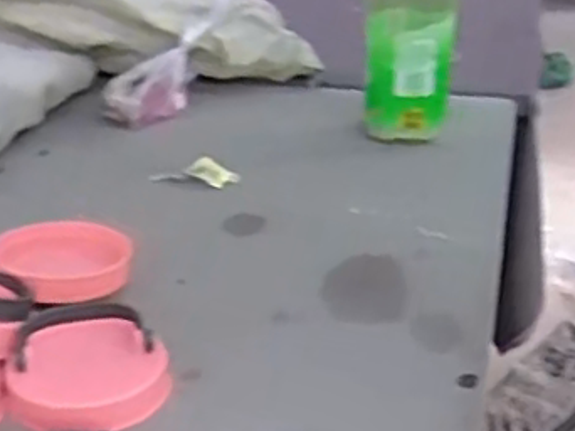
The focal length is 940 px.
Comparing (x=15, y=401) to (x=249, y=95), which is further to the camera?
(x=249, y=95)

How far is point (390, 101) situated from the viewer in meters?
0.899

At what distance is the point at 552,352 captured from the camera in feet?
4.692

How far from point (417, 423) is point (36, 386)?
0.716ft

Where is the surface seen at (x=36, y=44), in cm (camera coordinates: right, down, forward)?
(-26.3, -17.8, 99.1)

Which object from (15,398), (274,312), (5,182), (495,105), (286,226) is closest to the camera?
(15,398)

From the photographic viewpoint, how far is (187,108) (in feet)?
3.304

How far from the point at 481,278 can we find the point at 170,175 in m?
0.313

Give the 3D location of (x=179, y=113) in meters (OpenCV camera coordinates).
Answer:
(-0.114, -0.106, 0.997)

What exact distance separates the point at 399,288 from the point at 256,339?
11.1 centimetres

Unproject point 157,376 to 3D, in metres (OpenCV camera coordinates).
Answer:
(-0.077, 0.095, 0.550)

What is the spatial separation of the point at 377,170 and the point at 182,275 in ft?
0.836

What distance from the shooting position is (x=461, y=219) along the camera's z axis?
0.777m

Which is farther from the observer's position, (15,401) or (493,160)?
(493,160)

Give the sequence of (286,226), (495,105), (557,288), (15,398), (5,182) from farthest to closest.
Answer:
(557,288), (495,105), (5,182), (286,226), (15,398)

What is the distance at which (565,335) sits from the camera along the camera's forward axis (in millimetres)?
1442

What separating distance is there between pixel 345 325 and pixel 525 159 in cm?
50.2

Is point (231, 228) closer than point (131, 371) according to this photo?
No

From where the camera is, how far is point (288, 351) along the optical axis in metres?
0.606

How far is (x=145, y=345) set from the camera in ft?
1.824

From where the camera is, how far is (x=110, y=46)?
3.314ft

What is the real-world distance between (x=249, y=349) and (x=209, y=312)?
0.047 metres

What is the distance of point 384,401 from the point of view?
55.2 centimetres
